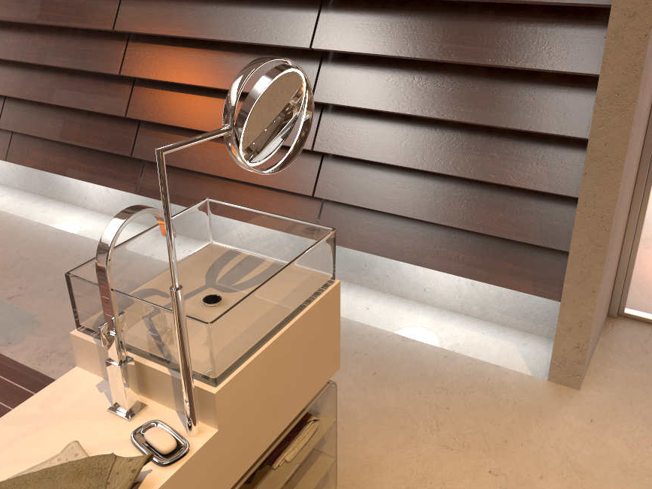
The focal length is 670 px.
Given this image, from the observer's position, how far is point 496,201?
2.29 m

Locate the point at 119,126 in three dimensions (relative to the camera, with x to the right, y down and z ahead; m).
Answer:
(-0.97, -0.56, 3.10)

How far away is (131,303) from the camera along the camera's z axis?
1.13 meters

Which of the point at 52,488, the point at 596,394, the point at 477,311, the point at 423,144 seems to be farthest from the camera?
the point at 477,311

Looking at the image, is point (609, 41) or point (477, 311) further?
point (477, 311)

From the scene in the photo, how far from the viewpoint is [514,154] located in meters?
2.19

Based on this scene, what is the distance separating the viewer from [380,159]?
2391mm

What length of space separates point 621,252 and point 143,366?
1875mm

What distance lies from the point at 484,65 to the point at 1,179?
3116 millimetres

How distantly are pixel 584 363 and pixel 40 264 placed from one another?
225cm

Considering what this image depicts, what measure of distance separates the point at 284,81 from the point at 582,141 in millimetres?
1392

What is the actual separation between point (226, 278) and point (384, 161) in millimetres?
1125

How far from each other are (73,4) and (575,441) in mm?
2643

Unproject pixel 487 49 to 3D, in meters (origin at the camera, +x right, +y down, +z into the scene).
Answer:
(0.50, -0.60, 2.07)

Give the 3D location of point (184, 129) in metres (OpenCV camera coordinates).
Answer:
(-0.63, -0.51, 2.92)

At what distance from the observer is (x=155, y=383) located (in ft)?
3.83

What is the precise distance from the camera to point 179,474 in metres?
1.06

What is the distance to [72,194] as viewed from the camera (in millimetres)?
3677

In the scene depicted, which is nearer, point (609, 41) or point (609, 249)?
point (609, 41)

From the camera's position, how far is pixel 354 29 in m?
2.28

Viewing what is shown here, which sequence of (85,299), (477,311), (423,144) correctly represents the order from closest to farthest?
(85,299) → (423,144) → (477,311)

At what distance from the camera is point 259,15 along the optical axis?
246cm

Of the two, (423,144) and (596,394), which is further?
(423,144)
